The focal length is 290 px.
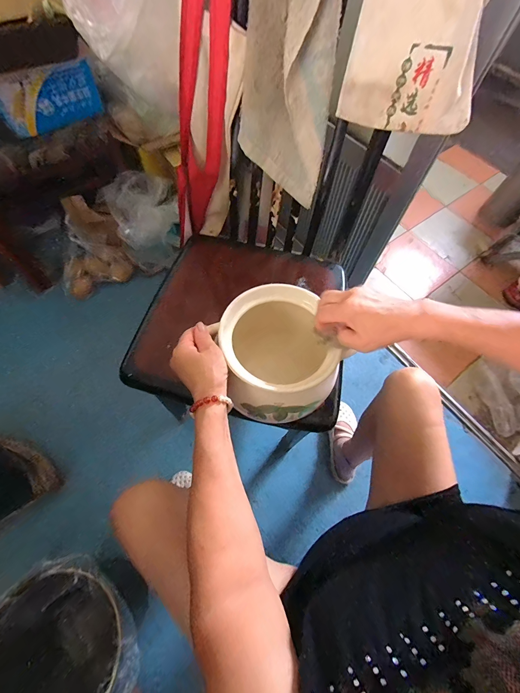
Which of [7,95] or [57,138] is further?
[57,138]

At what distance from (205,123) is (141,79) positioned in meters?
0.110

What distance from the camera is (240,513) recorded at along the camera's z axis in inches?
12.03

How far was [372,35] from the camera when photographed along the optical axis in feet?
1.231

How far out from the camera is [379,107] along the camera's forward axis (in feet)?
1.381

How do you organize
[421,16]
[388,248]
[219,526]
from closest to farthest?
[219,526]
[421,16]
[388,248]

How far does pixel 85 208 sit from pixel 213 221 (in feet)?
2.019

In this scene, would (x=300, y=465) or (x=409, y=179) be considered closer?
(x=409, y=179)

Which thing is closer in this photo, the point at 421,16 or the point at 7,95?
the point at 421,16

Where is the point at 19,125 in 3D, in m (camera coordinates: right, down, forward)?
(-0.663, -0.610, 0.798)

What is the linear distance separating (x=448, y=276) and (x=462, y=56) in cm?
124.4

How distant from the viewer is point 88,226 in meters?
1.022

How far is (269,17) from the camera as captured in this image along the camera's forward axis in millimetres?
374

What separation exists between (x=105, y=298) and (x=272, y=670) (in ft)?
3.890

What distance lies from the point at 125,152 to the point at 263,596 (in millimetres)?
1257

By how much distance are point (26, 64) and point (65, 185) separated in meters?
0.283

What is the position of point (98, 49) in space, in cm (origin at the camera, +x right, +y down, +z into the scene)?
(-22.9, -41.9, 41.0)

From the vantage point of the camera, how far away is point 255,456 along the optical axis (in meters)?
0.868

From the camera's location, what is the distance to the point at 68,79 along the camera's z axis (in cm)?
81.1

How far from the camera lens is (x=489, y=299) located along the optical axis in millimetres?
1359

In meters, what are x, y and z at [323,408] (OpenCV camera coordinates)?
(0.107, 0.106, 0.491)

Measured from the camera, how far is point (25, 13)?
2.027 feet

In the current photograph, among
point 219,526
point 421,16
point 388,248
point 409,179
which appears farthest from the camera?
point 388,248
